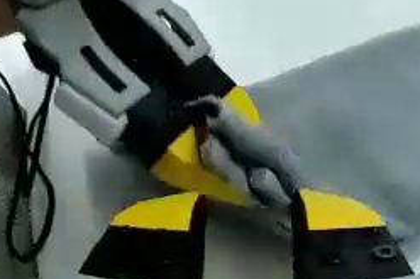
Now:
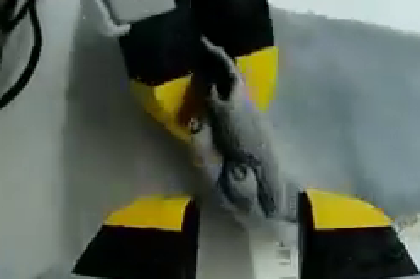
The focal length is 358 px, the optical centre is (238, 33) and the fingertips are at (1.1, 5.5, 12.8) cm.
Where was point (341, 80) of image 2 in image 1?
[335, 115]
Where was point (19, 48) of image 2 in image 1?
[39, 201]
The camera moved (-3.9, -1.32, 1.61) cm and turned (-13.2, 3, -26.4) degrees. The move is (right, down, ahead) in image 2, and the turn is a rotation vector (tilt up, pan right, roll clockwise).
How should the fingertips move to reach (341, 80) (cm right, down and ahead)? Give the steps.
Match in image 1: (335, 115)
Lens distortion: small
With the camera's turn undone = (335, 115) rotated by (13.2, -3, 26.4) degrees = (287, 62)
Shift in x = 287 − 341 = -54 px
Pixels from centre = 287 − 238 = 49 px
Depth = (focal length × move right − pixels from centre × move ahead) ÷ shift = (358 × (-3.9) − 49 × 1.61) ÷ (-54) = (-1396.2 − 78.89) ÷ (-54) = -1475.09 ÷ (-54) = 27.3 cm
Right of the camera ≈ 8.1 cm
Down from the camera ≈ 3.7 cm
Offset = (right, down, depth) − fingertips = (8.1, 3.7, 27.3) − (1.1, 5.5, 12.8) = (7.0, -1.8, 14.5) cm
Between the fingers? no
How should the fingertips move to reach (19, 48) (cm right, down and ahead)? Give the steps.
Match in image 1: (39, 201)
Lens distortion: too large to triangulate
Depth by eye ≈ 18.9 cm
Right of the camera ≈ -13.4 cm
Down from the camera ≈ 0.9 cm
Offset = (right, down, depth) − fingertips = (-13.4, 0.9, 18.9) − (1.1, 5.5, 12.8) = (-14.5, -4.6, 6.1) cm
Between the fingers? no
